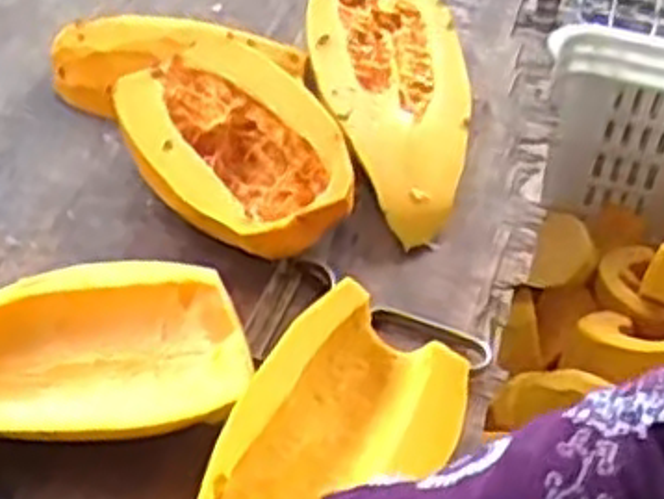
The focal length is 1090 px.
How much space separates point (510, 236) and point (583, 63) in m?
0.30

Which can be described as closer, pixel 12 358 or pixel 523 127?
pixel 12 358

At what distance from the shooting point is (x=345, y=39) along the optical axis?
2.634 feet

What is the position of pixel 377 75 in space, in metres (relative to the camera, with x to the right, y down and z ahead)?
(0.033, -0.125, 0.811)

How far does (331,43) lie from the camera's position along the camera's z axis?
2.644ft

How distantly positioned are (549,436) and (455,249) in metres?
0.40

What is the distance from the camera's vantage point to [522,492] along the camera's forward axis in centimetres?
32.5

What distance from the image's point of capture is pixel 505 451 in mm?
339

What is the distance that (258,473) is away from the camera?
21.67 inches

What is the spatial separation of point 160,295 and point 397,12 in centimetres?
34.8

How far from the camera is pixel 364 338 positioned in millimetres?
617

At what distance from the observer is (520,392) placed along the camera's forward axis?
2.757 feet

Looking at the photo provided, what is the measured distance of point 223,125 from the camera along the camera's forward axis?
738mm

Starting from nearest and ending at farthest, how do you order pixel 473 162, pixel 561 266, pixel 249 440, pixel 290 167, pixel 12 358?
pixel 249 440
pixel 12 358
pixel 290 167
pixel 473 162
pixel 561 266

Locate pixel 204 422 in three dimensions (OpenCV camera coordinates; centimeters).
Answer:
(-6.7, 9.1, 56.7)

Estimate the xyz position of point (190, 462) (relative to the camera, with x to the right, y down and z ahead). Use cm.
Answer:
(-7.7, 11.5, 57.8)

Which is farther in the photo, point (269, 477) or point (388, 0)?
point (388, 0)

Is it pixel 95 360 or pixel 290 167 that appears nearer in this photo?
pixel 95 360

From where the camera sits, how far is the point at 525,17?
942 millimetres

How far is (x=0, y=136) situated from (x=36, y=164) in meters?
0.04

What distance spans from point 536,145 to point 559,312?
186 mm

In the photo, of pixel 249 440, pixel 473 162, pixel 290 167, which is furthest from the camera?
pixel 473 162

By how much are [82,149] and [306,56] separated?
0.18m
